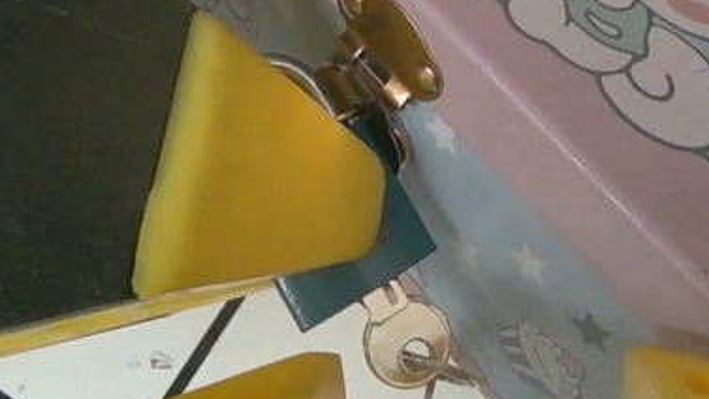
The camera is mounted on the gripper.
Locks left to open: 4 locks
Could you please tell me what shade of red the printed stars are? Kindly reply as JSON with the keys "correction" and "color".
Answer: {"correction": "The printed stars are not red.", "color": "white, with a grey one"}
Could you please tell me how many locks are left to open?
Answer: 4 locks
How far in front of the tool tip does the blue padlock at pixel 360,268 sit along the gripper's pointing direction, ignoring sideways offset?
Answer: about 23 millimeters
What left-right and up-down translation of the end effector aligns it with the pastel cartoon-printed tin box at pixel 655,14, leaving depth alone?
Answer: 26 millimeters to the right / 36 millimeters up
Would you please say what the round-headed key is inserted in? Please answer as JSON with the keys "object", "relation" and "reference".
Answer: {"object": "round-headed key", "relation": "in", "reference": "teal-blue padlock"}
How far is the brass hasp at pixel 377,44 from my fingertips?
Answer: about 52 millimeters
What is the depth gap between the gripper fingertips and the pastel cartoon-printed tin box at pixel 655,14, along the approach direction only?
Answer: about 38 millimeters
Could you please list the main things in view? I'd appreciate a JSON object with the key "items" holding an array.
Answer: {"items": ["padlock", "keys", "brass-colored hasp", "pastel cartoon-printed box", "yellow gripper parts"]}
